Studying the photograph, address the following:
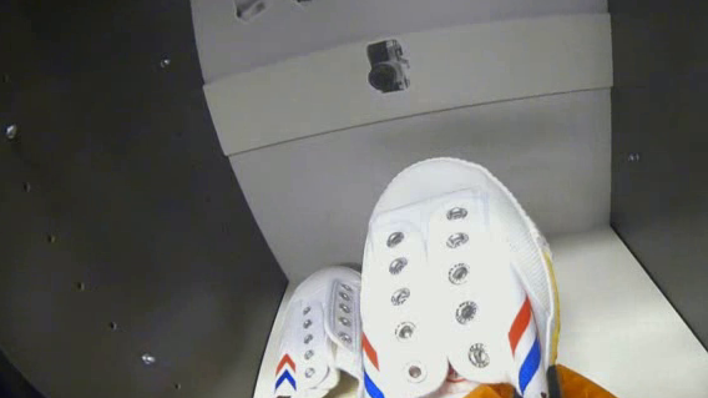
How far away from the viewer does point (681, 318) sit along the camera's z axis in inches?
7.92

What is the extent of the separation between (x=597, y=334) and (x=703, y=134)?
170 mm

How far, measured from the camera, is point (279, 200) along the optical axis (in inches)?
14.49

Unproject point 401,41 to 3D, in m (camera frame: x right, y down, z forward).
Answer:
(0.026, -0.131, 0.283)

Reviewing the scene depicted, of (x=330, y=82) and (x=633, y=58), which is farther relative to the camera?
(x=330, y=82)

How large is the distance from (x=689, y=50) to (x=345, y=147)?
0.257 m

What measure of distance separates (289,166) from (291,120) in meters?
0.045

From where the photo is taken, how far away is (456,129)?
30.7 centimetres

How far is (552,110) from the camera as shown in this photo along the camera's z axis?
284 millimetres

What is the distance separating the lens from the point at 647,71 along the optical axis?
7.80 inches

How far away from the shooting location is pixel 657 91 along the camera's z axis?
192 mm

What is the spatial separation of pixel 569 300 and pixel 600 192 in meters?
0.123

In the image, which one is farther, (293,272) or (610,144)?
(293,272)

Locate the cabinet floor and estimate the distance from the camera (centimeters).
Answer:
(647,332), 20.4 centimeters

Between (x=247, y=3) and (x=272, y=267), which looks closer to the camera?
(x=247, y=3)

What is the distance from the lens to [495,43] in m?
0.268

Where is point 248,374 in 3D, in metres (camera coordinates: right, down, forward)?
(-0.098, 0.148, 0.288)

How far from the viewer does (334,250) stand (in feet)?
1.281
